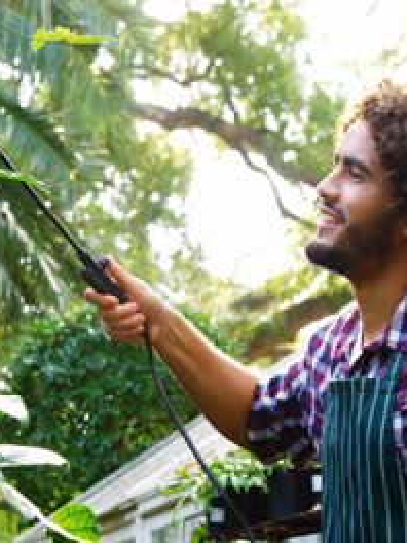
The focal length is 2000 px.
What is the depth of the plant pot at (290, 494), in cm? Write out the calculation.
Opposite edges: (267, 493), (320, 493)
Real span ≈ 10.7 cm
Span in the image = 320 - 267 = 53 px
Distance = focal length × real span / span in the image = 2000 × 10.7 / 53 = 403.8 cm
